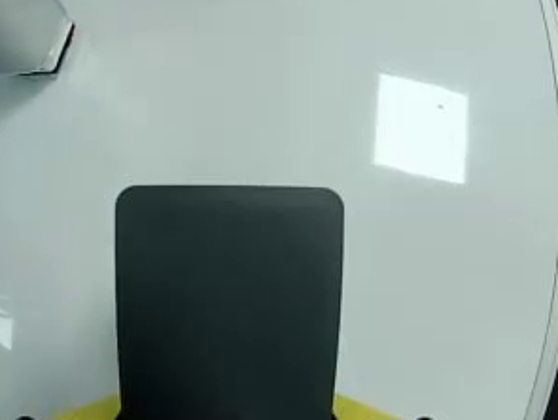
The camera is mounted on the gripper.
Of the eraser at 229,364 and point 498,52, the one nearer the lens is the eraser at 229,364.
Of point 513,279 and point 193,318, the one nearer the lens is point 193,318.
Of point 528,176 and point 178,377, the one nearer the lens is point 178,377.
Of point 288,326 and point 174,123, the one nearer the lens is point 288,326.
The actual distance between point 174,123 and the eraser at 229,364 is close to 0.151 metres.
